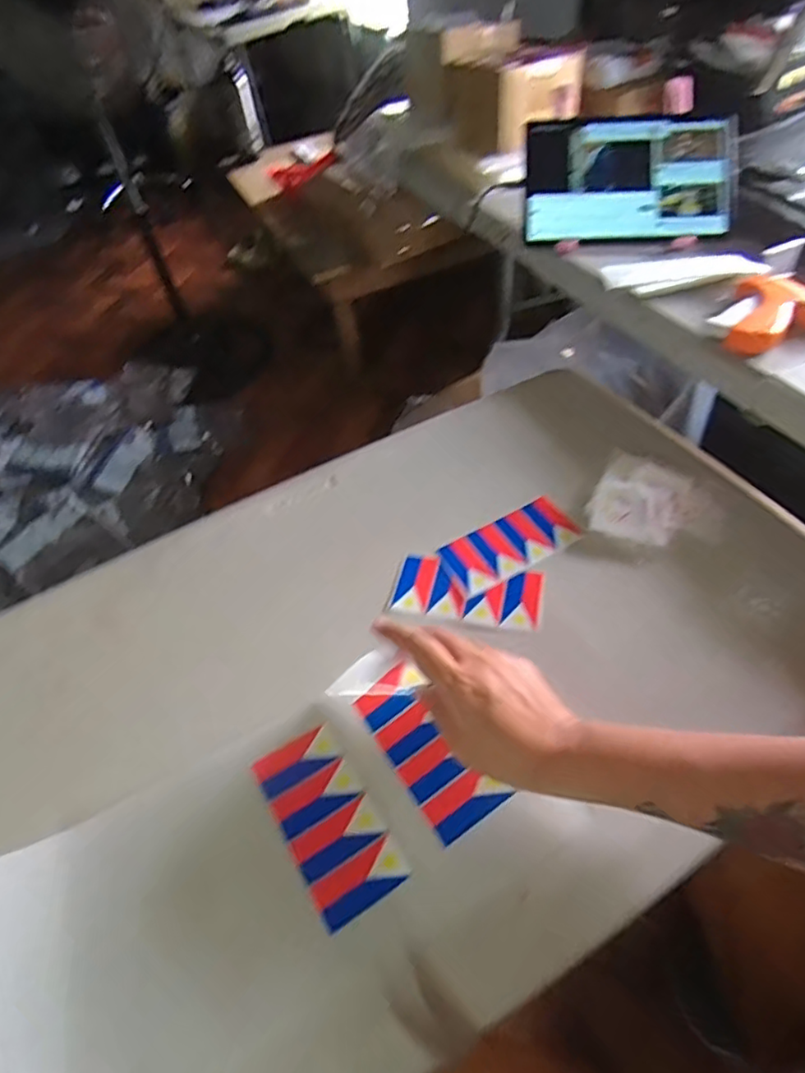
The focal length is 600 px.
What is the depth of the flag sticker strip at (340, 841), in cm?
41.8
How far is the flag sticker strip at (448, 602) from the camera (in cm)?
53.3
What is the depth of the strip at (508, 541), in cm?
55.9
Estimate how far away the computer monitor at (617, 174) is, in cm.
74.3
